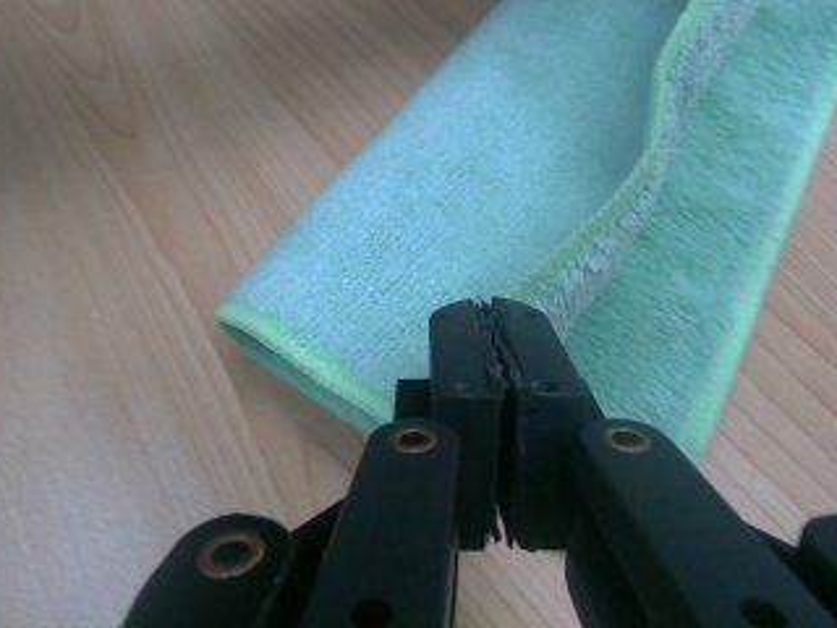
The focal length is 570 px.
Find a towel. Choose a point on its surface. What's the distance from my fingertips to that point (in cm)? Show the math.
Where the fingertips would meet: pixel (477, 357), depth ≈ 11.2 cm
Towel: pixel (579, 181), depth ≈ 19.6 cm
Ahead = object depth − fingertip depth = 19.6 − 11.2 = 8.4 cm
Right of the fingertips ≈ 4.2 cm
Down from the fingertips ≈ -5.4 cm
Total distance = √(ahead² + right² + down²) = √(8.4² + 4.2² + (-5.4)²) = 10.8 cm
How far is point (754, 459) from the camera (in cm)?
15.0
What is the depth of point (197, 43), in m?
0.244
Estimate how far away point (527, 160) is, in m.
0.201
